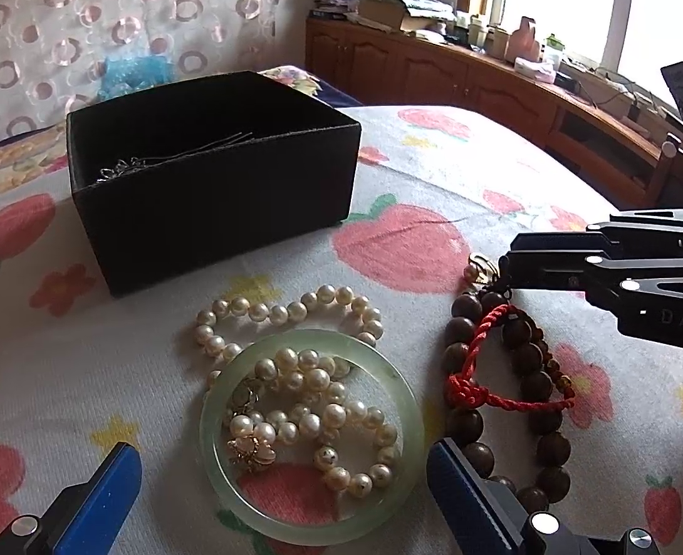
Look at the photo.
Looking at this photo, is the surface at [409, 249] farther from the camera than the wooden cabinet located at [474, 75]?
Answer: no
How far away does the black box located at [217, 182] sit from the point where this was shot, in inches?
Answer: It's about 5.8 inches away.
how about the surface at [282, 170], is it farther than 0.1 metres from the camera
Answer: yes
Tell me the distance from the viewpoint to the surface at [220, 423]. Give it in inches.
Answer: Approximately 4.3 inches.
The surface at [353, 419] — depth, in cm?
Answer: 11.9 centimetres or so.
